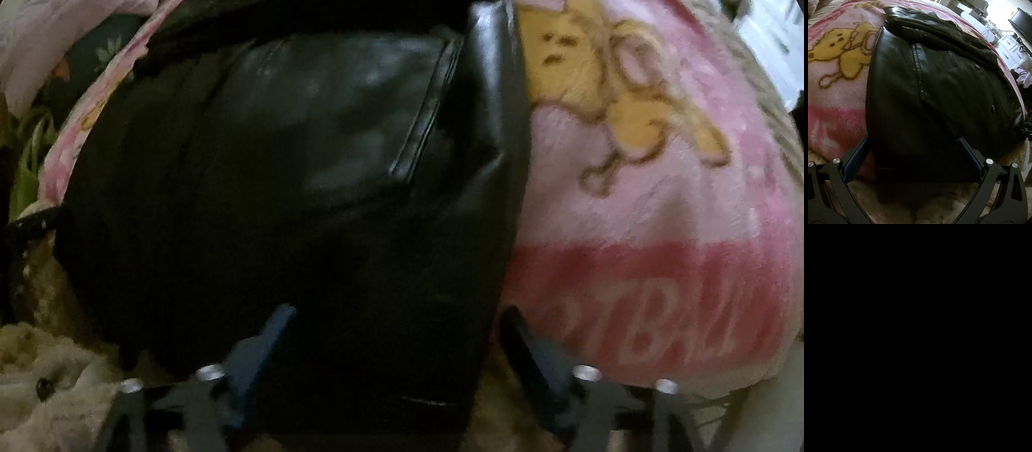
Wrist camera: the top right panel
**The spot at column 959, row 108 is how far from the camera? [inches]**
5.7 in or so.

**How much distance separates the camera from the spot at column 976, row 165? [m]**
Depth: 0.068 m.

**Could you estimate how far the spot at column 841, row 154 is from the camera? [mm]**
It's 78 mm away.

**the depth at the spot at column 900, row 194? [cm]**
8.8 cm from the camera.

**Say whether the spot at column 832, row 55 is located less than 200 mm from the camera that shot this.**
yes

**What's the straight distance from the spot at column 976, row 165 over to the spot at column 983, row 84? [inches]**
Close to 7.7 in.

